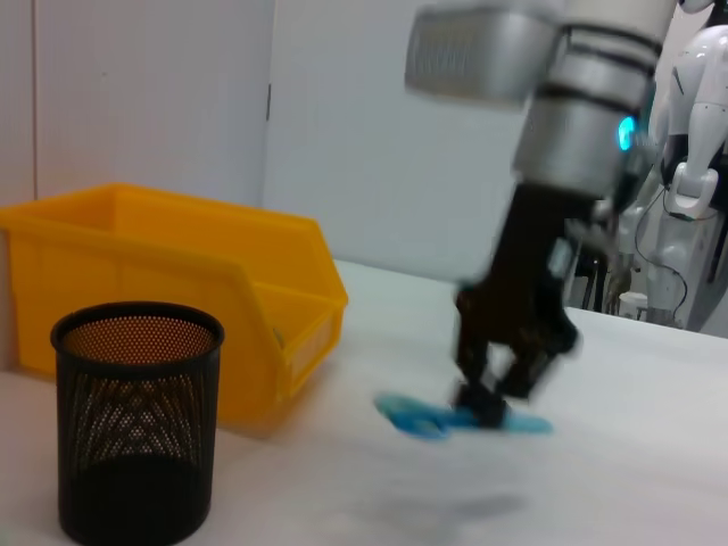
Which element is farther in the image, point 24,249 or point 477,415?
point 24,249

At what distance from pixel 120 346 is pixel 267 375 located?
97 mm

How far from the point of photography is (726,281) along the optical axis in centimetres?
187.3

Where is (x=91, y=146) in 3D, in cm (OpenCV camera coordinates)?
(-21.0, -10.4, 55.6)

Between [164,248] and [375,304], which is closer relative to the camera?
[164,248]

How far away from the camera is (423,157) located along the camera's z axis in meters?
0.822

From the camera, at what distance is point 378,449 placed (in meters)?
0.462

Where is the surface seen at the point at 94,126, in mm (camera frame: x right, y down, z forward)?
(-207, -119, 554)

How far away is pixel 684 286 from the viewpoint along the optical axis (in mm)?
1765

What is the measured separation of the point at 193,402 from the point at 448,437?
0.699 ft

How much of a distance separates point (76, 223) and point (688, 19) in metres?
2.023

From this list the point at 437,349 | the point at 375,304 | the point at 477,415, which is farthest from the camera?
the point at 375,304

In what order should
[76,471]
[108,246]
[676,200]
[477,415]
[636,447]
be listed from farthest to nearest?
[676,200]
[636,447]
[108,246]
[477,415]
[76,471]

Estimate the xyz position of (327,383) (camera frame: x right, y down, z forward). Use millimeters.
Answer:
(-23, 85, 545)

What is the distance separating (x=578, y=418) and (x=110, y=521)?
13.97 inches

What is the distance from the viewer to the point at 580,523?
0.413 m

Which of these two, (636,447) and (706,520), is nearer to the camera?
(706,520)

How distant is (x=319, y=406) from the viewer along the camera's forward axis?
20.05 inches

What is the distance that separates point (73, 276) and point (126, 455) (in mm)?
175

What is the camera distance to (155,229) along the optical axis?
22.82 inches

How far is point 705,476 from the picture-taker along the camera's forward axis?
482 mm

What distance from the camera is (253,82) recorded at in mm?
812

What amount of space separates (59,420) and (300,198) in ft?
1.870
